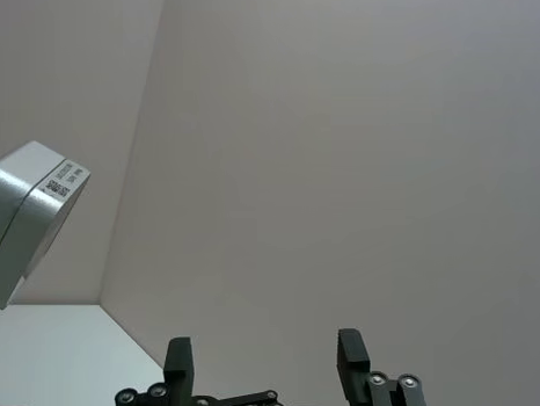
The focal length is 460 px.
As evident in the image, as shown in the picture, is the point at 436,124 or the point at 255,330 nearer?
the point at 436,124

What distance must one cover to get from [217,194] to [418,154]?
0.30 meters

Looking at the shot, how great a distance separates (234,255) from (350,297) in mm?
185

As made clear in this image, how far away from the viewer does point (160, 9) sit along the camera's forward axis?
2.641ft

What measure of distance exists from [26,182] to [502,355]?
0.33 metres

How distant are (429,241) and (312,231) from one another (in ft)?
0.44

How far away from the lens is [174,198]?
0.70 meters

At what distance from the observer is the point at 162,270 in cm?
69.6

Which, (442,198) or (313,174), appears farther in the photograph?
(313,174)

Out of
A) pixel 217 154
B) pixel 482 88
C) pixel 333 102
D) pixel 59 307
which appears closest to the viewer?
pixel 482 88

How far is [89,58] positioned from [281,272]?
491 millimetres

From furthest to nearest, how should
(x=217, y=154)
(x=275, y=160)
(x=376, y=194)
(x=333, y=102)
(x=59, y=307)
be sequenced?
1. (x=59, y=307)
2. (x=217, y=154)
3. (x=275, y=160)
4. (x=333, y=102)
5. (x=376, y=194)

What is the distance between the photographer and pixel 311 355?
0.46 meters

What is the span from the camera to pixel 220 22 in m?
0.68

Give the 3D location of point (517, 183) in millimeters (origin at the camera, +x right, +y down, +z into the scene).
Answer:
(181, -14, 340)

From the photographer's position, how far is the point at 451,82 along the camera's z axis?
391mm

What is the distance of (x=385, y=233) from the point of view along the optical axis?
0.42 metres

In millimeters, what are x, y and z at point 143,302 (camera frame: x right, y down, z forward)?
(-205, 160, 726)

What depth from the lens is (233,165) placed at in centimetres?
60.3

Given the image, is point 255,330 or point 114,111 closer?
point 255,330

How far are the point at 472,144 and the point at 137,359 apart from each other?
51.2 cm

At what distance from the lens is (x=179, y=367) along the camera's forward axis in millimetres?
145

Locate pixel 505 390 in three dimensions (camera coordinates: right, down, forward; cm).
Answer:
(16.7, 13.3, 32.3)
